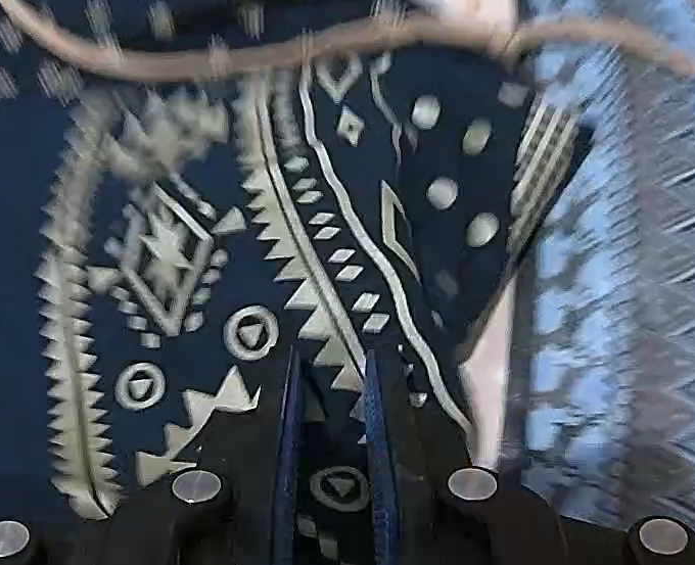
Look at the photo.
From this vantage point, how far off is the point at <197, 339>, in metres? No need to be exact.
The depth is 0.15 m.
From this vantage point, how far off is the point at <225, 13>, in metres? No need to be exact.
The depth is 0.20 m.
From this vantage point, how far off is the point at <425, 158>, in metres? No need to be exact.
The depth is 0.18 m.
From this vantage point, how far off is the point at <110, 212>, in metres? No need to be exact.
The depth is 0.17 m.
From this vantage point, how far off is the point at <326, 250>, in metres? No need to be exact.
The depth is 0.15 m.
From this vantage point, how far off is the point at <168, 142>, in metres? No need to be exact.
The depth is 0.18 m.
